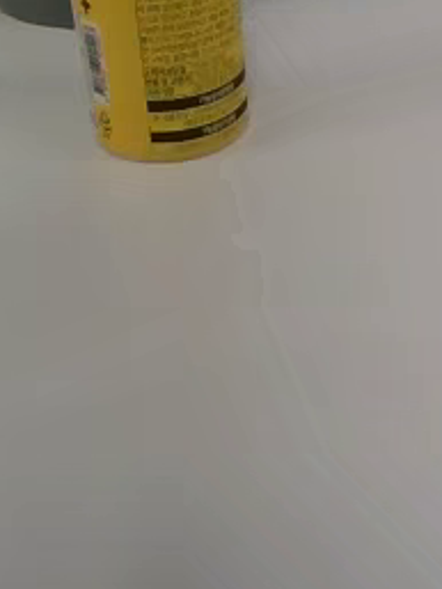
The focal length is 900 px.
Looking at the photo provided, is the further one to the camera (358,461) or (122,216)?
(122,216)

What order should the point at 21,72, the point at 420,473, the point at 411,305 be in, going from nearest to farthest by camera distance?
1. the point at 420,473
2. the point at 411,305
3. the point at 21,72

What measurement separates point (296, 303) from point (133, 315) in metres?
0.050

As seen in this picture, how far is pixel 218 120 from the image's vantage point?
0.341 m

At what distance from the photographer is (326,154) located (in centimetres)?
34.6

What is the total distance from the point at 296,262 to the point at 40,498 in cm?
11.1

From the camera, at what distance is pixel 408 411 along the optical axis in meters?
0.241

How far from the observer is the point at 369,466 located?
0.229 meters

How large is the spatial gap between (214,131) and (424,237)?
94 millimetres

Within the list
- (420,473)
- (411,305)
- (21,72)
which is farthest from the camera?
(21,72)

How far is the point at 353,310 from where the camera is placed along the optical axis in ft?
0.899

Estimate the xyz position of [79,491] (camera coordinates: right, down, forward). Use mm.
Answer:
(-34, 47, 231)

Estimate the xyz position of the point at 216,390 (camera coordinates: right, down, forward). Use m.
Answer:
(-0.001, 0.025, 0.253)

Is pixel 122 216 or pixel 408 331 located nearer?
pixel 408 331

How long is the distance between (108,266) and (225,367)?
0.209ft

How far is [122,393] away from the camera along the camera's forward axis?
0.255m

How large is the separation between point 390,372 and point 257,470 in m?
0.049

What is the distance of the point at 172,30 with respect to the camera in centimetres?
30.9

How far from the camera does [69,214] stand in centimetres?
32.8

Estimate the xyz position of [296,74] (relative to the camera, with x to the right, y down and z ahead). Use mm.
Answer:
(35, -102, 405)

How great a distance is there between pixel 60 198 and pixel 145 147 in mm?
37

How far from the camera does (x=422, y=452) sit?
0.755 feet
